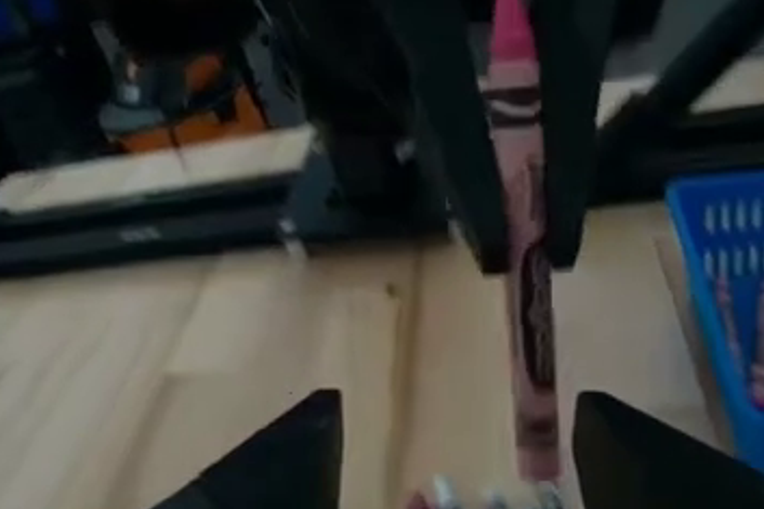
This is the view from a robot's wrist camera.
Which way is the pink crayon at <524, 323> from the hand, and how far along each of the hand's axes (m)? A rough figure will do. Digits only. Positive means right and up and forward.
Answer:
+0.01, +0.01, +0.02
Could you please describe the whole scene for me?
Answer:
A dark gripper is holding a pink crayon upright above a pale wooden surface, with the dark fingertips of another gripper at the bottom of the view. A blue plastic basket with some pinkish items inside sits at the right. Dark equipment and a patch of orange can be seen in the dim, blurry background.
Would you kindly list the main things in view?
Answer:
In view are a crayon, dark gripper fingers, a blue basket, a wooden surface, and dark equipment in the background.
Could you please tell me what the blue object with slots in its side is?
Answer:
It is a plastic basket.
